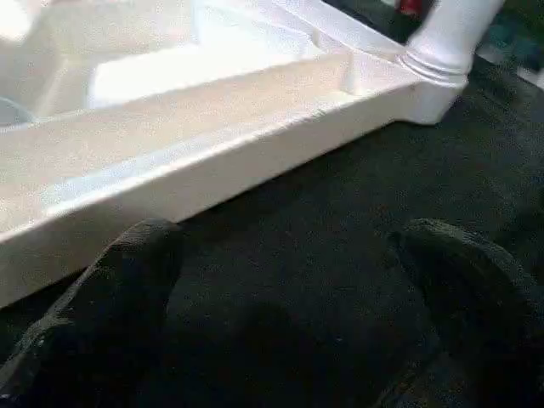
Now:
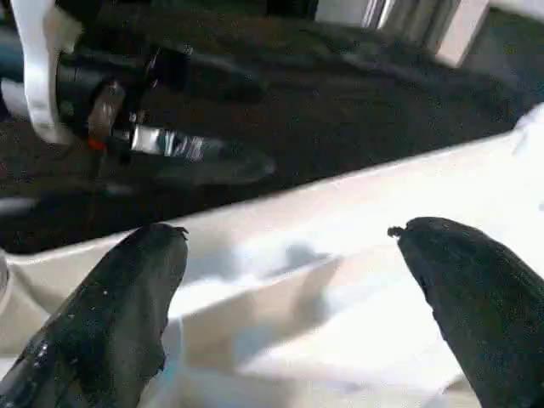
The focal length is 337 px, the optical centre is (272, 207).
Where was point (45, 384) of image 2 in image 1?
on the gripper
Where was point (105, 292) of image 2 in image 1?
on the gripper
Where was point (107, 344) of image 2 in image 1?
on the gripper
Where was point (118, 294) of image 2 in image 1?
on the gripper
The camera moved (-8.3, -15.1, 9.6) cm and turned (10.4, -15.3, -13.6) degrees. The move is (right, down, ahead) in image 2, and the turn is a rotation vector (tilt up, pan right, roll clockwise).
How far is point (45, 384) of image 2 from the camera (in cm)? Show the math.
Match in image 1: it moves with the camera, so can't triangulate
Estimated depth ≈ 4.8 cm
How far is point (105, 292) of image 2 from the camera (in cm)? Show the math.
Match in image 1: it moves with the camera, so can't triangulate
Estimated depth ≈ 6.3 cm
